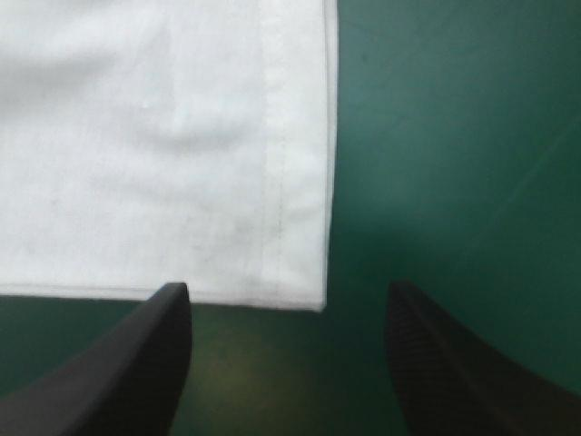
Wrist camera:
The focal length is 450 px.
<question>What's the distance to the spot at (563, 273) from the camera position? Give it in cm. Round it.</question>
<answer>15</answer>
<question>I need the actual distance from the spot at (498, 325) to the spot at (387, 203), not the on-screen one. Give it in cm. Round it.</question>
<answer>5</answer>
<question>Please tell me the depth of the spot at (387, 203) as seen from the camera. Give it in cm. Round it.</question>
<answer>15</answer>
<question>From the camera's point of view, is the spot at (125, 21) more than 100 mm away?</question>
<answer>Yes</answer>
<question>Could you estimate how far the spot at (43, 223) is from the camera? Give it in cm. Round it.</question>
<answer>15</answer>
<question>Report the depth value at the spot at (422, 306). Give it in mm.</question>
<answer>100</answer>
